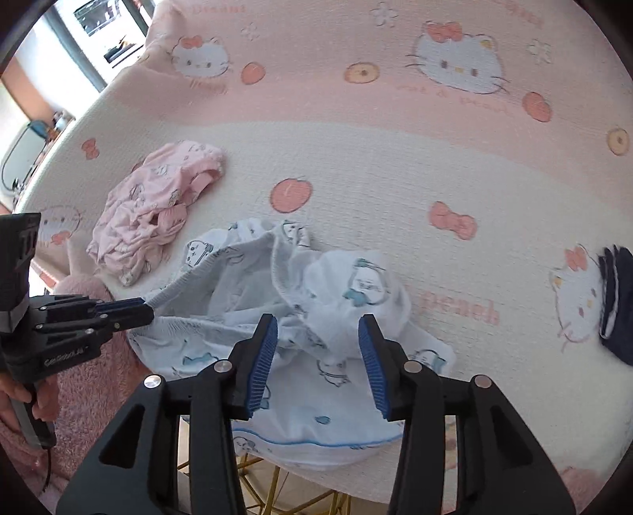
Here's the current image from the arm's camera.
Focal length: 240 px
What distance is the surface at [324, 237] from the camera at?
Maybe 25.1 centimeters.

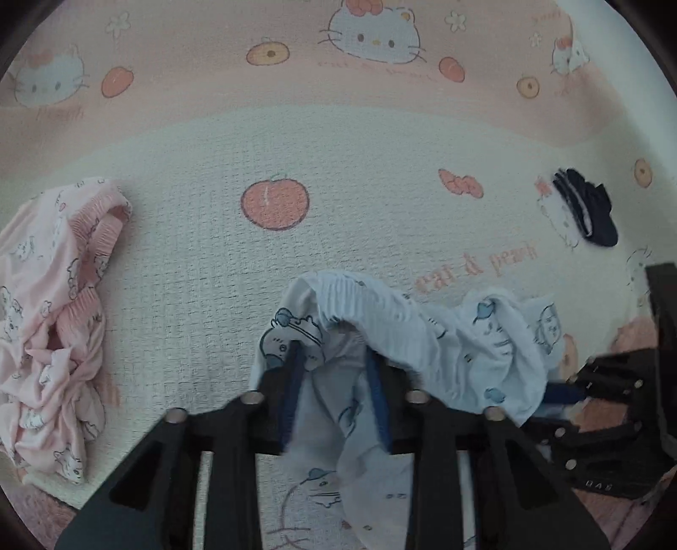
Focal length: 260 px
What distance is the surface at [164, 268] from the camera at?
Maybe 15.9 centimeters.

